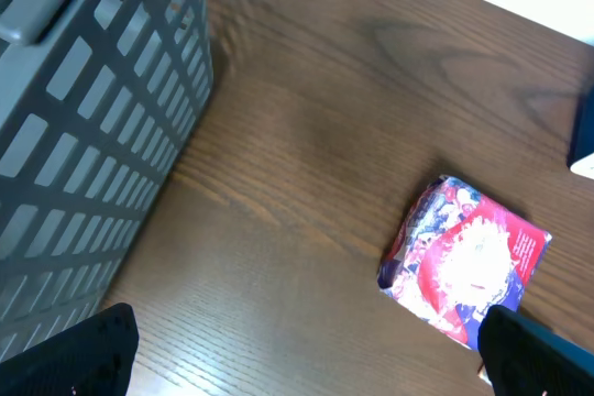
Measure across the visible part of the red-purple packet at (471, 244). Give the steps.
Physical size ≈ 13.0 cm
Opposite edges: (426, 320), (497, 203)
Size in the image = √((497 - 426)² + (320 - 203)²) = 137 px
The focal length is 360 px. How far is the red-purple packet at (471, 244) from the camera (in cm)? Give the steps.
Distance = focal length × physical size / size in the image = 360 × 13.0 / 137 = 34.2 cm
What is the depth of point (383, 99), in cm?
41.1
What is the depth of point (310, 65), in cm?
41.1
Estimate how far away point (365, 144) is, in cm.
40.1
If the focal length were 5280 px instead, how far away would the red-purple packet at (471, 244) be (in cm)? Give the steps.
Distance = focal length × physical size / size in the image = 5280 × 13.0 / 137 = 501.0 cm
